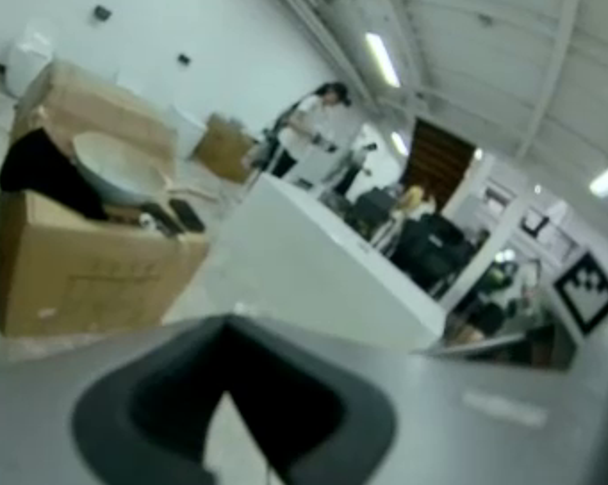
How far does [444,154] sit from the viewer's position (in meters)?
4.889

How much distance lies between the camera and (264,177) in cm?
181.2

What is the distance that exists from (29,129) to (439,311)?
2.181m

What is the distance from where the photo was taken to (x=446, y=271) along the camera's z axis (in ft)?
6.395

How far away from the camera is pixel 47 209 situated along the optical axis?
1.275 feet

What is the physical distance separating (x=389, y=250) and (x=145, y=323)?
177.8cm

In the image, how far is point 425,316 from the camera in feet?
4.585

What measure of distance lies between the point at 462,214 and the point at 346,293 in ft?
13.192

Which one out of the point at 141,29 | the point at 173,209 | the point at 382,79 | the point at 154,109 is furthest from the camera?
the point at 382,79

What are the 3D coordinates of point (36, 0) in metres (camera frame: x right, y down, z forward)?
(-2.247, -2.112, 0.950)

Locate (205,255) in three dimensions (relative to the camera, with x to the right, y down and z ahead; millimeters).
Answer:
(-309, 51, 831)

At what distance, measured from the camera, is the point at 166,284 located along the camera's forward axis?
2.575 ft

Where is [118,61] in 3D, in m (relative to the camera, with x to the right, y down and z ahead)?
(-1.877, -1.899, 1.934)

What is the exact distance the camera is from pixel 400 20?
7.792ft

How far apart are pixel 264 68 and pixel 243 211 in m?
2.697

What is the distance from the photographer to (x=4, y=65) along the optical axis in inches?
42.98

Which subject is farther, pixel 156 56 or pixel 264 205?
pixel 156 56

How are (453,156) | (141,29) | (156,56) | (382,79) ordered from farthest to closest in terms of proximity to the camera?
(453,156)
(382,79)
(156,56)
(141,29)

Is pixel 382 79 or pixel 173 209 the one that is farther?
pixel 382 79

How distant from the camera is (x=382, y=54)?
3.020m

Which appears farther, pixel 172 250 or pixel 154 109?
pixel 154 109

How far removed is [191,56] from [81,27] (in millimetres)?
1337

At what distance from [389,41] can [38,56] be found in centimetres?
416.0
